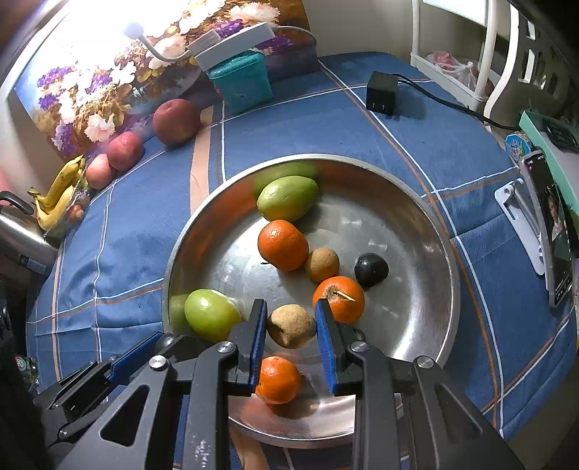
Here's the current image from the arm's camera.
viewer distance to the spot at pixel (313, 117):
25 cm
the spot at pixel (262, 207) depth estimate:
18 cm
the spot at pixel (127, 181) camera distance:
30 cm
the spot at pixel (400, 383) distance to camera:
6 cm
distance from camera to the spot at pixel (186, 170):
26 cm
